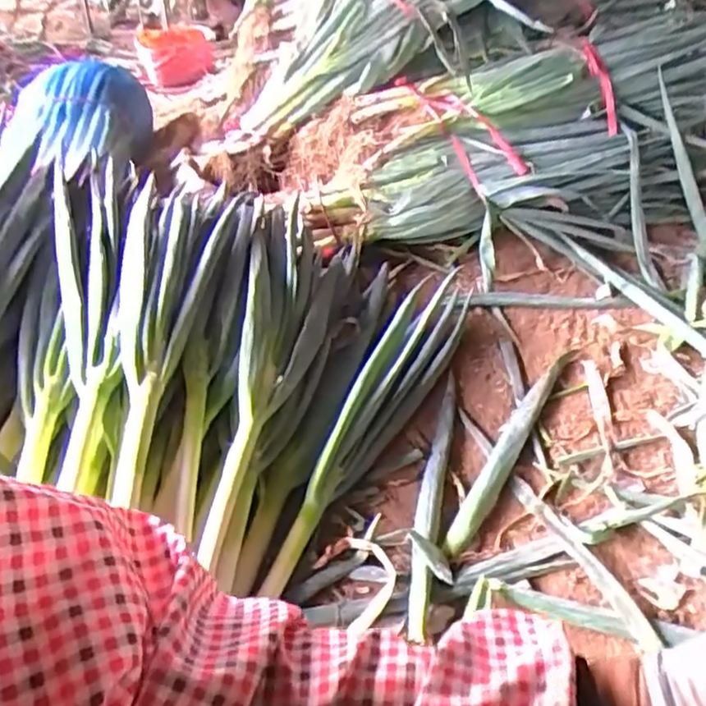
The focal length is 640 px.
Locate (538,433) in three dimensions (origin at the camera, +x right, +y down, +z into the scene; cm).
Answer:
(30.5, 13.3, 104.6)

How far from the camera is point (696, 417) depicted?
106.4 centimetres

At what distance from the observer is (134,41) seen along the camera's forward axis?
2.137 meters

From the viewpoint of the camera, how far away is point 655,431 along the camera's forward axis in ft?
3.489

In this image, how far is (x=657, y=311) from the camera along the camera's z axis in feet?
4.226

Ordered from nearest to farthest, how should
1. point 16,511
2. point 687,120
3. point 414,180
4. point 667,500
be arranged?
point 16,511, point 667,500, point 414,180, point 687,120

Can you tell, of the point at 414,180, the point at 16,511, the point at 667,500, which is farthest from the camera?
the point at 414,180

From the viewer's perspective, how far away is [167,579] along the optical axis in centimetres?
29.0

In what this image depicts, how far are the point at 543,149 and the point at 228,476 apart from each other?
3.239 ft

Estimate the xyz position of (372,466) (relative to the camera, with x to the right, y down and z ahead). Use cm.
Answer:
(3.0, 17.5, 97.9)

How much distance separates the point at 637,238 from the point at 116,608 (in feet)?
4.850

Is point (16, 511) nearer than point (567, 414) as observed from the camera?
Yes

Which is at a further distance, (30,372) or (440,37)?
(440,37)

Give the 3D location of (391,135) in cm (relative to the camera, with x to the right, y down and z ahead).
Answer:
(8.5, -47.3, 138.7)

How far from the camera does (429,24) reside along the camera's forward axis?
1.501 m

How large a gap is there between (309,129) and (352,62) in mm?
192

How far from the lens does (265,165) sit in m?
1.567

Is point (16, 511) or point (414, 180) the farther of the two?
point (414, 180)

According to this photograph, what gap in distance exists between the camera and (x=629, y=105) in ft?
4.892

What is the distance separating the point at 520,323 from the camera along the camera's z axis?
1.262 meters

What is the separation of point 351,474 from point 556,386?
42.5cm

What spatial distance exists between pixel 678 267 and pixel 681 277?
0.136ft

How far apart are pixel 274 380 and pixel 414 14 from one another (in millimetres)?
1021
